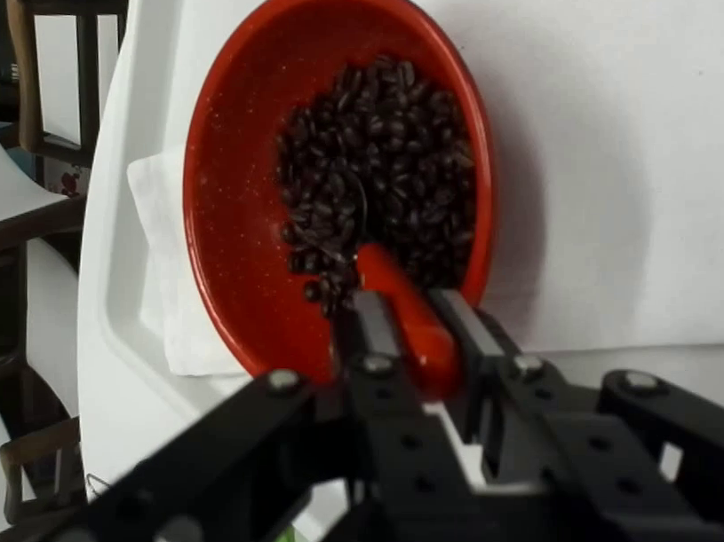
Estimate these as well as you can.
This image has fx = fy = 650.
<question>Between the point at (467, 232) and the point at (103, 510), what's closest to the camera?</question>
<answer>point at (103, 510)</answer>
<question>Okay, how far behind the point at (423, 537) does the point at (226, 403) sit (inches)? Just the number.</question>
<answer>1.4</answer>
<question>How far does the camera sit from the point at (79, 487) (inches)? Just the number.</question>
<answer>46.9</answer>
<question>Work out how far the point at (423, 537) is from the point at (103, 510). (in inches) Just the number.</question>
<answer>1.7</answer>
